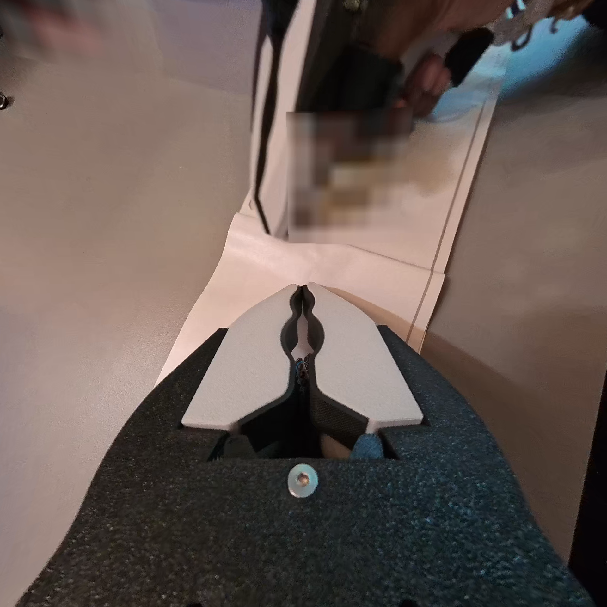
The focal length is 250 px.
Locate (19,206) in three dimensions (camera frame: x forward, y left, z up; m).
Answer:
(0.195, 0.217, 0.074)

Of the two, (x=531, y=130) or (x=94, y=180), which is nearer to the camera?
(x=531, y=130)

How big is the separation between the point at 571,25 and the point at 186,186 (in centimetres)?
28.2

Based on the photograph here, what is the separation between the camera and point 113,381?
148 mm

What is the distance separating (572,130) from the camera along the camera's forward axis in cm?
15.2

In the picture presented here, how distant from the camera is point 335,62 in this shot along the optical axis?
93 millimetres

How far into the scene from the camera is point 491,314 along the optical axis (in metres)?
0.131

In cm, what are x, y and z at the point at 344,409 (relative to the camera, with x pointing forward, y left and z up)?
(6.7, -1.1, -2.8)

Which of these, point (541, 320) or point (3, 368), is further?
point (3, 368)

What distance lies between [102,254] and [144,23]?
23.4 centimetres

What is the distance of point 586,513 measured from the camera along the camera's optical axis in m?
0.106

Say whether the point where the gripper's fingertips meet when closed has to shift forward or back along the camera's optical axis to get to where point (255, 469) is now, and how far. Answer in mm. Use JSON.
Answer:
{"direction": "back", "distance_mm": 93}

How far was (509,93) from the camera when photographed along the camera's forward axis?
16.4cm

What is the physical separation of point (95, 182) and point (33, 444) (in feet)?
0.582

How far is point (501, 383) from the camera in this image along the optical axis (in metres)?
0.123

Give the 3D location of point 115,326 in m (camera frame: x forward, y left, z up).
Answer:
(0.158, 0.116, -0.014)

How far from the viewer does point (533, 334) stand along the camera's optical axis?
0.126 meters

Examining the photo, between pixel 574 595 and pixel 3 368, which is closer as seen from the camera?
pixel 574 595

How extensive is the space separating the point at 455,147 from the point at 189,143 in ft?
0.601

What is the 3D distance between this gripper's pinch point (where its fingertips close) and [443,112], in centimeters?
14.9

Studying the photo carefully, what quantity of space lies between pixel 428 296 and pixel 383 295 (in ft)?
0.076

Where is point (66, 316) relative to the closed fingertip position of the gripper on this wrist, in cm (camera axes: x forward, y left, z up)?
(2.0, 15.2, -1.7)

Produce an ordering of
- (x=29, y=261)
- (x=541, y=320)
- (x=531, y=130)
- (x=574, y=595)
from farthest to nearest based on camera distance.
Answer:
(x=29, y=261)
(x=531, y=130)
(x=541, y=320)
(x=574, y=595)

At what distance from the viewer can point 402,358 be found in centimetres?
8.2

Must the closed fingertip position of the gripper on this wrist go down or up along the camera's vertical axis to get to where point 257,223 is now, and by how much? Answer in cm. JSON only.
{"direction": "up", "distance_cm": 4.3}

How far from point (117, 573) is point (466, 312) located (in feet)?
0.500

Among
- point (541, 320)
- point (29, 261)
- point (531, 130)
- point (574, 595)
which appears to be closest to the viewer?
point (574, 595)
